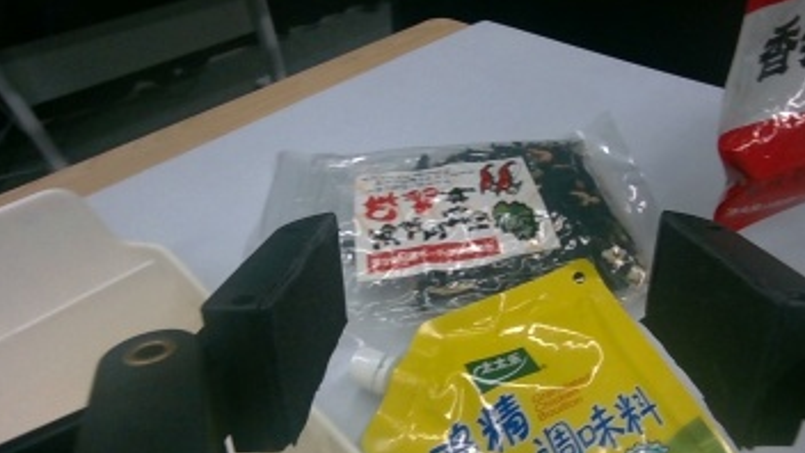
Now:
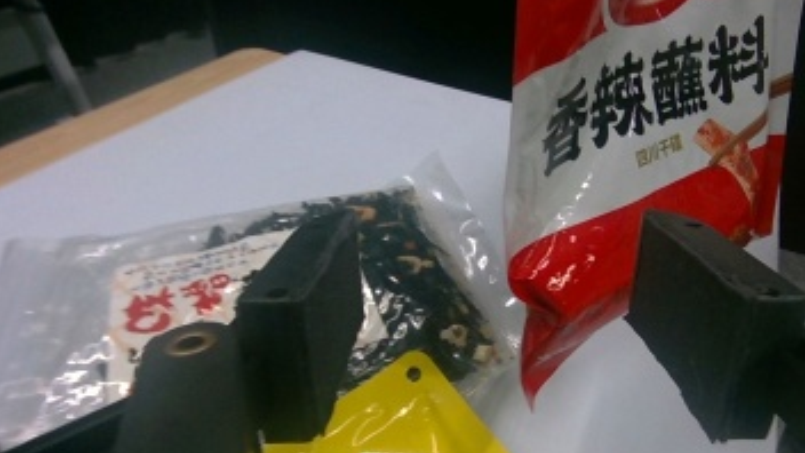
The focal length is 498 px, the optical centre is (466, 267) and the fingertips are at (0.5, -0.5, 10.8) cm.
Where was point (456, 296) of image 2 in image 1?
[617, 227]
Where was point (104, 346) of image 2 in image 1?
[352, 225]
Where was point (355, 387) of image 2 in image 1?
[530, 280]
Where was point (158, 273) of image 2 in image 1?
[385, 182]
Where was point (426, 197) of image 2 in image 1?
[594, 150]
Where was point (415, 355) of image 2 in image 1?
[582, 263]
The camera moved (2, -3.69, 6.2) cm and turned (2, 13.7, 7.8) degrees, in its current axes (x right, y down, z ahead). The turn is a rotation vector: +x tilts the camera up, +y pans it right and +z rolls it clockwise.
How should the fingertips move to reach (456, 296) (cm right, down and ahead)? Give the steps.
Same point in image 1: (617, 227)
Lens distortion: small
Without the rotation = (617, 227) rotated by (-2, -13.7, -7.8) degrees = (488, 234)
Shift in y = 234 - 296 = -62 px
Pixels from centre = 234 - 267 = -33 px
Depth = (focal length * move down - pixels from centre * move ahead) / shift = (498 * (-3.69) - (-33) * 6.2) / (-62) = (-1837.62 - (-204.6)) / (-62) = -1633.02 / (-62) = 26.3 cm
Right of the camera = (x - centre x) * depth / focal length = (456 - 466) * 26.3 / 498 = -0.5 cm
Down from the camera = (y - centre y) * depth / focal length = (296 - 267) * 26.3 / 498 = 1.5 cm
From the fingertips = (right, down, depth) - fingertips = (-0.5, 1.5, 26.3) - (0.5, -0.5, 10.8) = (-1.0, 2.0, 15.5) cm
Would the fingertips close on that exact spot? no
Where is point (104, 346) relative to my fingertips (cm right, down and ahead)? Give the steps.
Same point in image 1: (352, 225)
Lens distortion: small
Without the rotation = (352, 225) rotated by (-2, -13.7, -7.8) degrees = (213, 265)
Shift in x = 213 - 104 = 109 px
Pixels from centre = 213 - 466 = -253 px
Depth = (focal length * move right - pixels from centre * move ahead) / shift = (498 * 2 - (-253) * 6.2) / 109 = (996 - (-1568.6)) / 109 = 2564.6 / 109 = 23.5 cm
Right of the camera: about -17.3 cm
Down from the camera: about 3.8 cm
From the fingertips = (right, down, depth) - fingertips = (-17.3, 3.8, 23.5) - (0.5, -0.5, 10.8) = (-17.8, 4.3, 12.7) cm
Would the fingertips close on that exact spot? no
